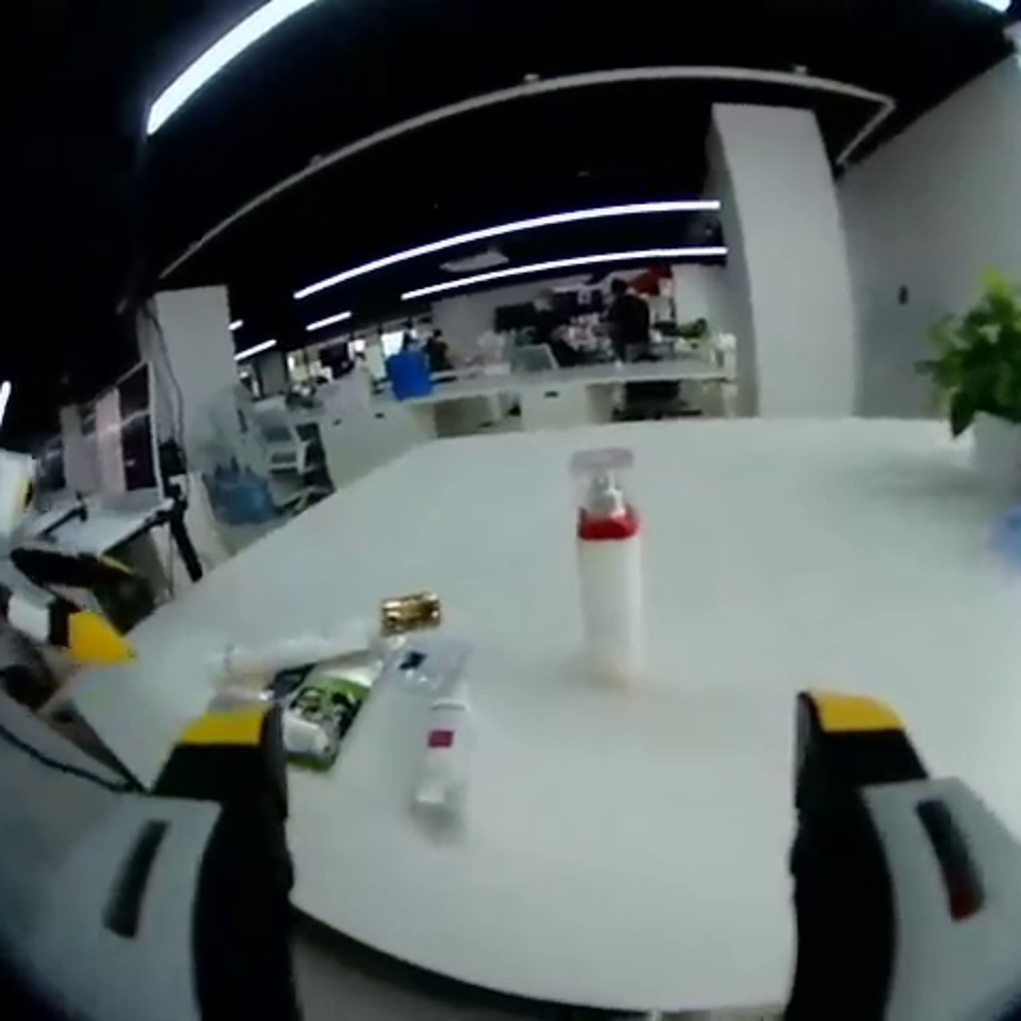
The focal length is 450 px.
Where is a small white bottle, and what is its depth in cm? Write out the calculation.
Pixel: (607, 522)
Endpoints: (580, 568), (641, 565)
Apparent size = √((641 − 580)² + (568 − 565)²) = 61 px
Real size ≈ 4.0 cm
Distance from the camera = focal length × real size ÷ apparent size = 450 × 4.0 ÷ 61 = 29.5 cm
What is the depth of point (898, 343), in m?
2.104
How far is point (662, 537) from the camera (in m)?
0.525
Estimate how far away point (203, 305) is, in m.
3.439
